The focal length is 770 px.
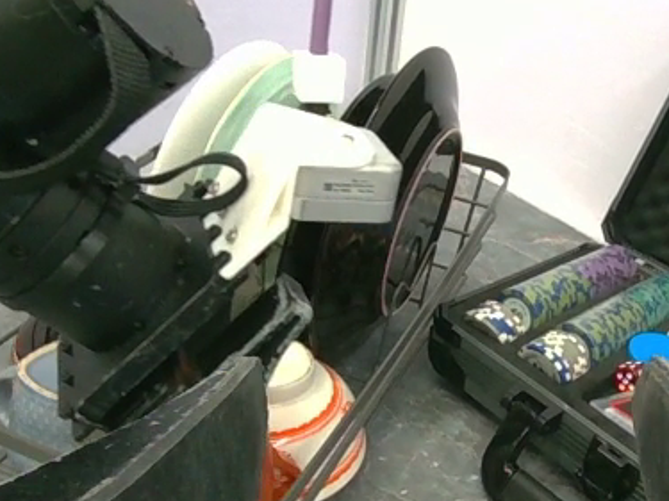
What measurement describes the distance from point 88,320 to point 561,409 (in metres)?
0.288

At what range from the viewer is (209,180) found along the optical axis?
0.309 m

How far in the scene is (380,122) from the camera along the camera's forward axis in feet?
1.421

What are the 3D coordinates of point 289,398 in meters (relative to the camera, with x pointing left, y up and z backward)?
(0.023, -0.080, -0.424)

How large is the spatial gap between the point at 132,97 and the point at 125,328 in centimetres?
9.4

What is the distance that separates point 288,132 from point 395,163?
4.0 cm

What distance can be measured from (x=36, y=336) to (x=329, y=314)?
17.3cm

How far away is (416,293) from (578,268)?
12.9 centimetres

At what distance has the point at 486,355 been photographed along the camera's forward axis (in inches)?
19.44

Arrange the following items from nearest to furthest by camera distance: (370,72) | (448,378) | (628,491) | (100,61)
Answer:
(100,61) < (628,491) < (448,378) < (370,72)

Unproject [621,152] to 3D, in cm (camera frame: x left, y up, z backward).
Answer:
(-28.4, 9.8, -73.4)

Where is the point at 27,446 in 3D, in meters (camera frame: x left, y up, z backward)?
(0.128, -0.084, -0.346)

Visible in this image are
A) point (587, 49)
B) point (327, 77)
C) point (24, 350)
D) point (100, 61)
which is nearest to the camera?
point (100, 61)

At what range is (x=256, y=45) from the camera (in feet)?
1.666

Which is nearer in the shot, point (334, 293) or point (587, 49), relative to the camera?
point (334, 293)

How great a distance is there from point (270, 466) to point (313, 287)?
0.100 metres

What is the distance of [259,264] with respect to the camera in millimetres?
285

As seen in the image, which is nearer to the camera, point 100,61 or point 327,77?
point 100,61

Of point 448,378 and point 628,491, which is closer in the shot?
point 628,491

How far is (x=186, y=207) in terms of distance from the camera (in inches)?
11.91

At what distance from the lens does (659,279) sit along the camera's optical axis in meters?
0.569

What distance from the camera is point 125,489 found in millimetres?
88

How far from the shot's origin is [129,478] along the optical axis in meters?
0.091
